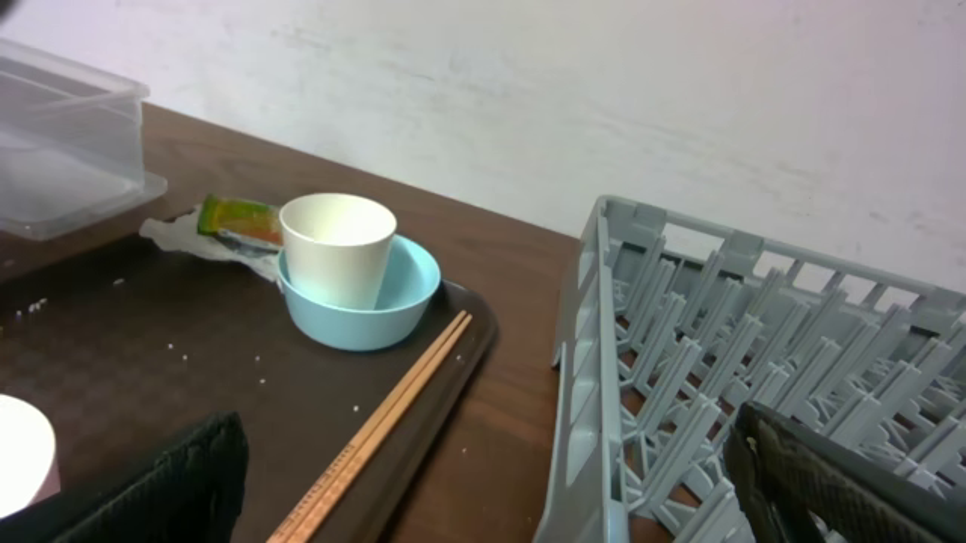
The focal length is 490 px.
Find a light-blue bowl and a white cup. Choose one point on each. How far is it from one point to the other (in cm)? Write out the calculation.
Light-blue bowl: at (347, 329), depth ~ 32.9 cm
White cup: at (337, 225), depth ~ 34.8 cm
Gap in the image plane ~ 7.3 cm
Depth gap = 34.8 - 32.9 = 1.9 cm
Total distance = sqrt(gap in the image plane**2 + depth gap**2) = sqrt(7.3**2 + 1.9**2) = 7.5 cm
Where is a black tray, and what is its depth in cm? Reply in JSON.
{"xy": [92, 367], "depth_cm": 28.7}
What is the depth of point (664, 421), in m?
0.34
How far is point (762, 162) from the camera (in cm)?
52.8
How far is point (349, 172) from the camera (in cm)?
64.3
